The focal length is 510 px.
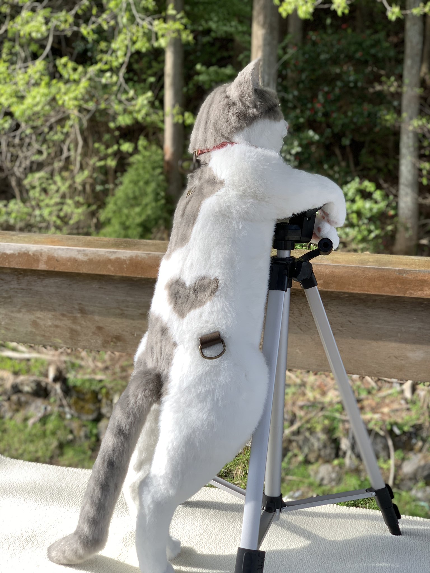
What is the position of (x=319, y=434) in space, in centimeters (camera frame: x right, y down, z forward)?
(61, 87, 302)

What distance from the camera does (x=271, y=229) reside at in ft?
3.35

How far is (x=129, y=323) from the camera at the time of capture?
1.55 meters

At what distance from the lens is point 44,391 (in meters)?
3.53

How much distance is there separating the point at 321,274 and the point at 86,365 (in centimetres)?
247

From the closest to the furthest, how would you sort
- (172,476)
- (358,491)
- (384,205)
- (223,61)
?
1. (172,476)
2. (358,491)
3. (384,205)
4. (223,61)

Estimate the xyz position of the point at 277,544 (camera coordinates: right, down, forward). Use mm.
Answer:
(162, 673, 1337)

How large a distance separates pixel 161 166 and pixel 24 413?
10.9ft

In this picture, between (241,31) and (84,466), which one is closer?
(84,466)

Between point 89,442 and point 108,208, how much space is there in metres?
2.83

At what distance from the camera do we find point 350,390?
1.19 metres

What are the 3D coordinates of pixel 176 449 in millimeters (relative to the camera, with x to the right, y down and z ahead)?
(-72, 302, 955)

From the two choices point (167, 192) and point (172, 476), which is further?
point (167, 192)

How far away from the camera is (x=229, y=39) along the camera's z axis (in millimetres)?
6809

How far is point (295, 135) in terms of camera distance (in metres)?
5.64

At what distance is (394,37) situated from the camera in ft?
21.2

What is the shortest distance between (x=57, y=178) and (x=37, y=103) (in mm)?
928

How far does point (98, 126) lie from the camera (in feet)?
20.1

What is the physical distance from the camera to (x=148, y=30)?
506cm

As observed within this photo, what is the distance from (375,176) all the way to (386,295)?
5164mm

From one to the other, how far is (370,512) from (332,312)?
0.60m

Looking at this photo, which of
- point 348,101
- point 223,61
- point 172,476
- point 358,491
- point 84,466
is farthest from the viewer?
point 223,61
